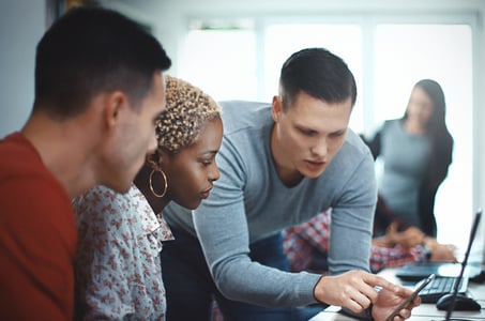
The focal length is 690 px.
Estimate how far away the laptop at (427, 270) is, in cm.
197.1
